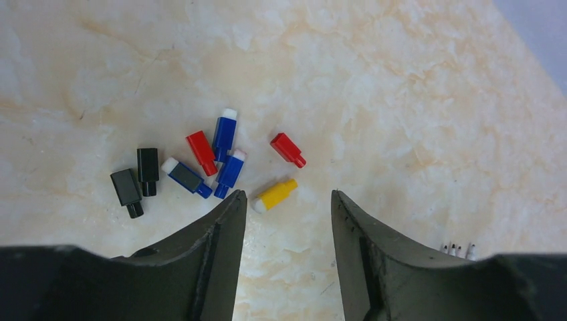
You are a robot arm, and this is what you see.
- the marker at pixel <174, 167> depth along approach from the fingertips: 4.6 cm
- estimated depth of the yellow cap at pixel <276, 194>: 23.8 cm
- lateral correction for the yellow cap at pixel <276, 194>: 1.0 cm to the left
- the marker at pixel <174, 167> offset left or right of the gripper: 8.0 cm to the left
